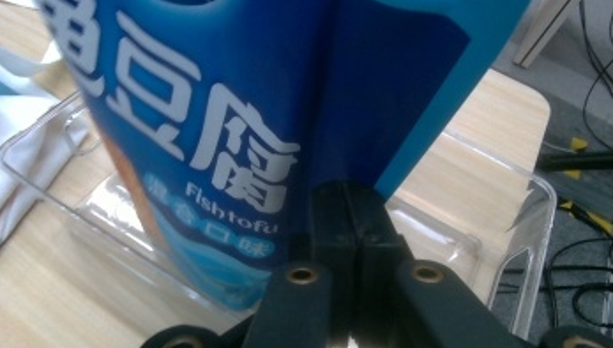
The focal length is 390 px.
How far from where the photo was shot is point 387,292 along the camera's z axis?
0.251 feet

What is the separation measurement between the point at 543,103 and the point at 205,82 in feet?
1.229

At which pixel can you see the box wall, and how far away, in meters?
(497, 246), 0.283 meters

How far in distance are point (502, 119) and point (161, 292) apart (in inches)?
12.64

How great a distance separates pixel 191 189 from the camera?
5.55 inches

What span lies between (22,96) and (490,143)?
1.192 ft

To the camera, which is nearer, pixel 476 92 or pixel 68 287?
pixel 68 287

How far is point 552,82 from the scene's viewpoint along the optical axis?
1.393 m

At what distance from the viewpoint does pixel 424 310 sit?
0.200 feet

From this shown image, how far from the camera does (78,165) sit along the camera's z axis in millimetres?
272

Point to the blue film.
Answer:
(223, 106)

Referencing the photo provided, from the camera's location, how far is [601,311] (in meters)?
0.922

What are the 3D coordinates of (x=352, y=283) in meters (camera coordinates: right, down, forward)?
(0.009, 0.022, 0.078)

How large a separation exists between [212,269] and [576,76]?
1.680 m

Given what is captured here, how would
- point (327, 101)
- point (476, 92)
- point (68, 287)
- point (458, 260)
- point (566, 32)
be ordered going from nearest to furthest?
point (327, 101) → point (68, 287) → point (458, 260) → point (476, 92) → point (566, 32)

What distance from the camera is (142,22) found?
104mm

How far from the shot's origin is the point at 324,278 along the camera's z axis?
0.071 metres

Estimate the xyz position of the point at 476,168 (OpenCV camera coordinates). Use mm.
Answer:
(141, -4, 320)

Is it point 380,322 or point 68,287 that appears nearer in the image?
point 380,322
